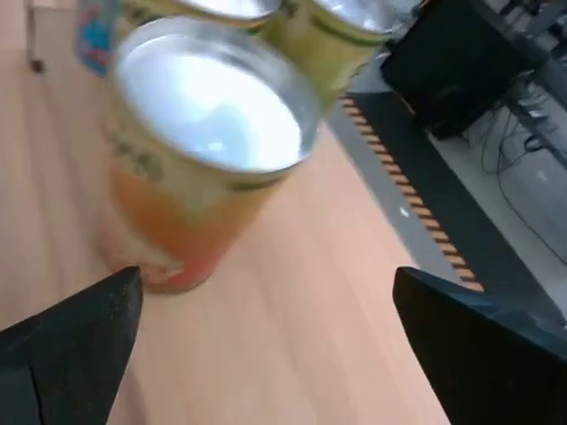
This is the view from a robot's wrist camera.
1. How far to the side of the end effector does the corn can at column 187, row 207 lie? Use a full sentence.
The side offset from the fingertips to the corn can at column 187, row 207 works out to 0.028 m to the left.
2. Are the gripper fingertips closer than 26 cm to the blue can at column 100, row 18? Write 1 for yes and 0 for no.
1
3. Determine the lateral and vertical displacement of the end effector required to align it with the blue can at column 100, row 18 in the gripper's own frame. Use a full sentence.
In the gripper frame, pointing the fingers straight at the blue can at column 100, row 18 calls for a shift of 0.089 m to the left and 0.084 m up.
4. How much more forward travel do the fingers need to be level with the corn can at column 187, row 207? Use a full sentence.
Measured along the approach axis, the fingertips are short of the corn can at column 187, row 207 by 0.026 m.
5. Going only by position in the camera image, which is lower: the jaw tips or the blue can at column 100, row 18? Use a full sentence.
In the camera image, the jaw tips appear lower than the blue can at column 100, row 18.
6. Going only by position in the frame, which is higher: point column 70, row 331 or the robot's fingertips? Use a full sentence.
In the frame, the robot's fingertips appear higher than point column 70, row 331.
